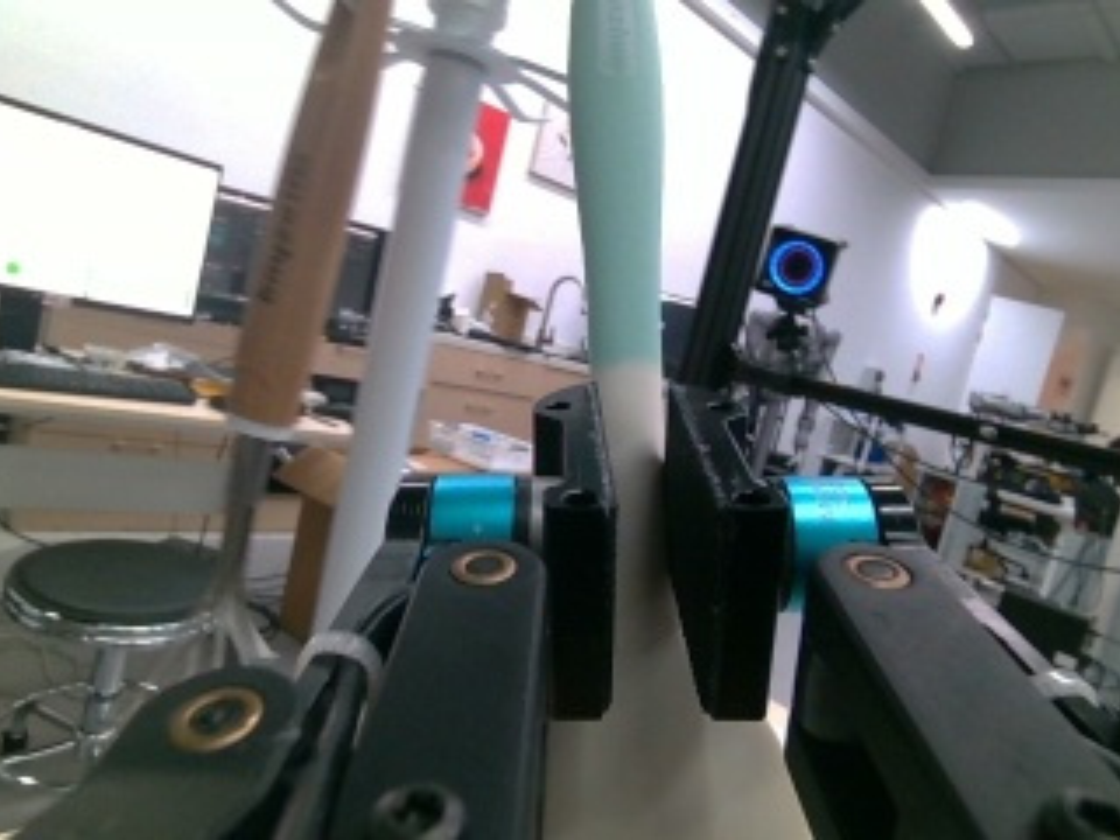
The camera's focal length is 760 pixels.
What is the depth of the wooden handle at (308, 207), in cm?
18.4
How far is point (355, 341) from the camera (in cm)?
205.8
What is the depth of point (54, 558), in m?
1.23
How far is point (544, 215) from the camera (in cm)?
374.8
